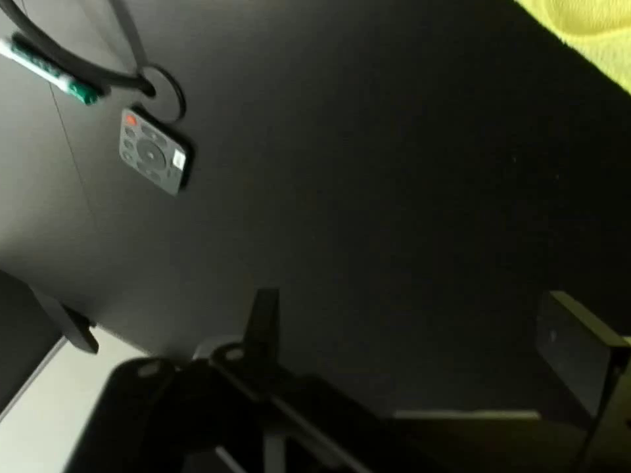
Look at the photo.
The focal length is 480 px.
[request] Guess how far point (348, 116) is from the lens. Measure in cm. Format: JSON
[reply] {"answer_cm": 40.6}
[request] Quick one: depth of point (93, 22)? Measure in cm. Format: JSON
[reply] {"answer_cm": 47.0}
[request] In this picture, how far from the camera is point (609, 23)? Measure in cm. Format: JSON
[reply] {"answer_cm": 26.9}
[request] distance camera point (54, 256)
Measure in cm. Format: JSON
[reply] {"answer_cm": 93.3}
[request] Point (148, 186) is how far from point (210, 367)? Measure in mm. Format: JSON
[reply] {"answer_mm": 546}
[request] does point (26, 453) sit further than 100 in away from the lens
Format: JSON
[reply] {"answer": false}
